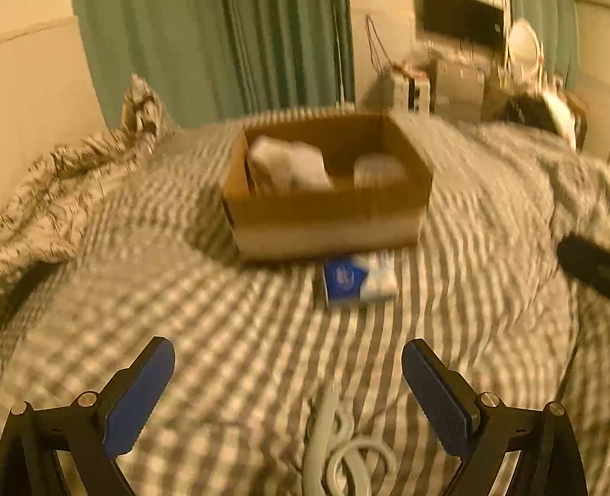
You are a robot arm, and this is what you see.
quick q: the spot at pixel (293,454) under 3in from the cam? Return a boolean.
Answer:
false
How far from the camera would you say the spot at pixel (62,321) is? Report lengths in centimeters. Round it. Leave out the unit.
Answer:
15
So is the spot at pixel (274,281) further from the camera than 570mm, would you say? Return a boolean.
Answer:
false
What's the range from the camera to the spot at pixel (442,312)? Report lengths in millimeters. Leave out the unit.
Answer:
254
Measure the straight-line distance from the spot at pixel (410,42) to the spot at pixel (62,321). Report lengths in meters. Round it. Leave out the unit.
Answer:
2.45
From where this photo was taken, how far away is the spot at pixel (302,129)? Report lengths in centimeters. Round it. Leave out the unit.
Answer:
39
